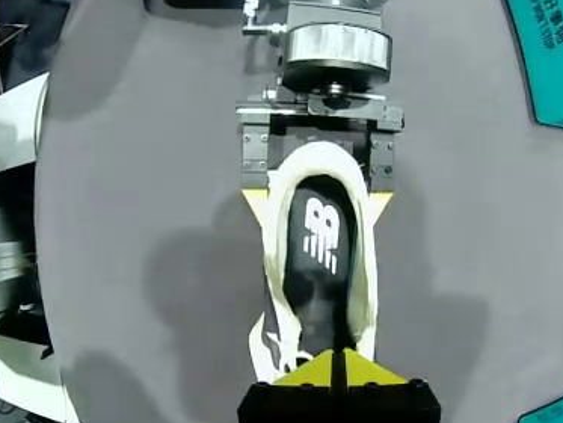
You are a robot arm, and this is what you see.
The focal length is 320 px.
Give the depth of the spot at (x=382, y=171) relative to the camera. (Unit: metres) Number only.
0.251
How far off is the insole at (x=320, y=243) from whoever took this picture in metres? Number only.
0.259
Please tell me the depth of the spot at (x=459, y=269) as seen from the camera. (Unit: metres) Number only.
0.290
